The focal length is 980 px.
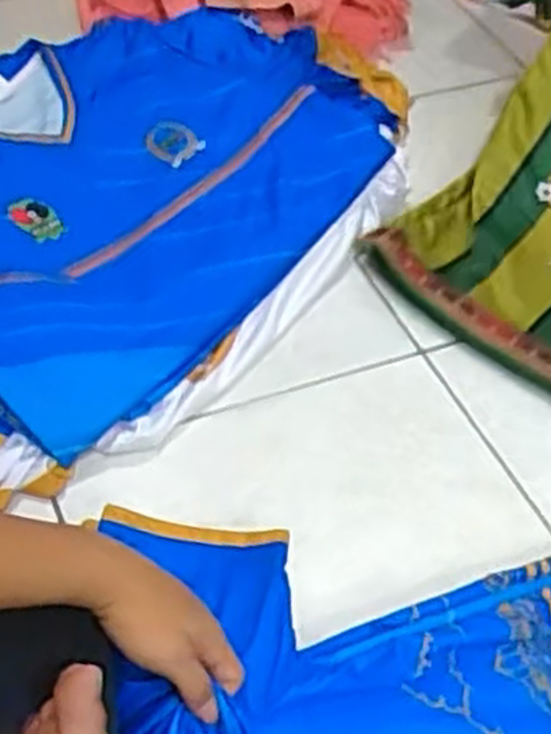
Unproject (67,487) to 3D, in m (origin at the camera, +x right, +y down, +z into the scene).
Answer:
(-0.186, 0.108, 0.863)

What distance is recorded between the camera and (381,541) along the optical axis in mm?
846

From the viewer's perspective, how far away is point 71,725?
1.716 ft

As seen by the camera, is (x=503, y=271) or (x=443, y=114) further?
(x=443, y=114)

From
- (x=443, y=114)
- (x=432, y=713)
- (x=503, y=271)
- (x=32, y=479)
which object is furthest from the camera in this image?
(x=443, y=114)

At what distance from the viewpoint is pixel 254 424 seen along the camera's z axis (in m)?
0.936

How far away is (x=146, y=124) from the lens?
116.1cm

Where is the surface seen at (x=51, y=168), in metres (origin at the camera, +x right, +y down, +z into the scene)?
(-0.239, -0.210, 1.053)

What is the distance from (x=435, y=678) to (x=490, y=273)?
1.696ft

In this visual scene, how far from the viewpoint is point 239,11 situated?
127.2cm

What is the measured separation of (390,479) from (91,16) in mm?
814

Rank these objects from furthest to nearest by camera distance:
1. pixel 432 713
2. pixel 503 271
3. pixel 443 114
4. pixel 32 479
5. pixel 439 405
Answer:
pixel 443 114 > pixel 503 271 > pixel 439 405 > pixel 32 479 > pixel 432 713

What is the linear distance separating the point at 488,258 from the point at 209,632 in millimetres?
627

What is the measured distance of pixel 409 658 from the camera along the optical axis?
0.762 meters

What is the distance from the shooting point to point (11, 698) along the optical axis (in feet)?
1.933

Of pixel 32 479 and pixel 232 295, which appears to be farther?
pixel 232 295

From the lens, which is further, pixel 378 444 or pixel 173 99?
pixel 173 99

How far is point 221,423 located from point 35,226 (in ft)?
0.936

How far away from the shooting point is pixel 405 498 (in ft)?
2.907

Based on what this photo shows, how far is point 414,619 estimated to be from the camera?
77.3cm

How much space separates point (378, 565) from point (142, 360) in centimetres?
29.6

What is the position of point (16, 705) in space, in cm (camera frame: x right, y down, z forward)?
(-16.1, 21.1, 58.8)

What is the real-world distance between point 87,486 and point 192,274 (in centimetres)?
26.6
